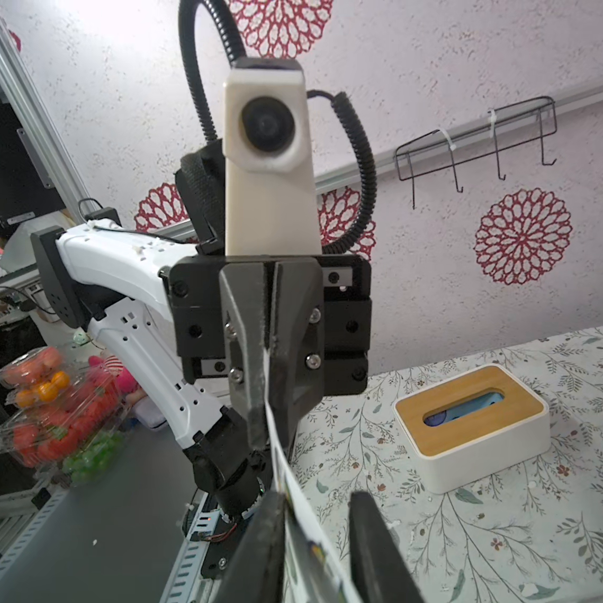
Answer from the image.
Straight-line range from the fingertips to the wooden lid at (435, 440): 413 millimetres.
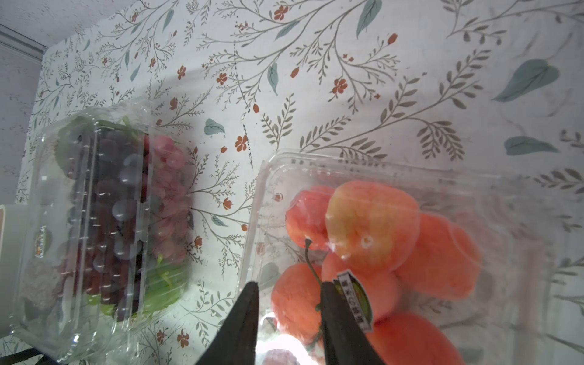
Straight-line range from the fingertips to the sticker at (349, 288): 28 millimetres.
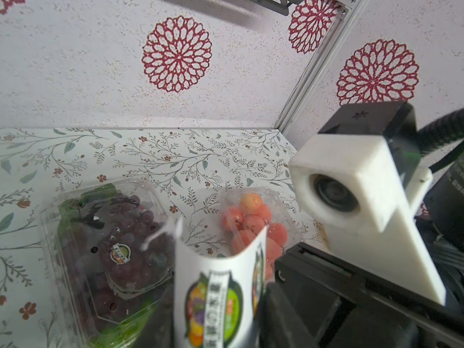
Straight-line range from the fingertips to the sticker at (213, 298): 34 millimetres.
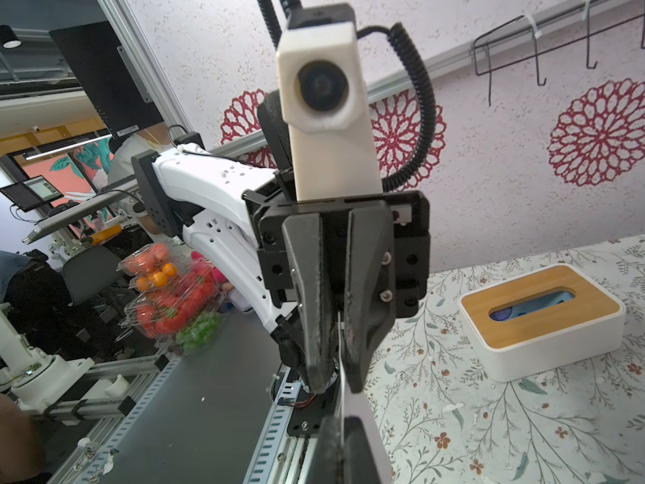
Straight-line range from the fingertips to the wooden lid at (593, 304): 450 millimetres.
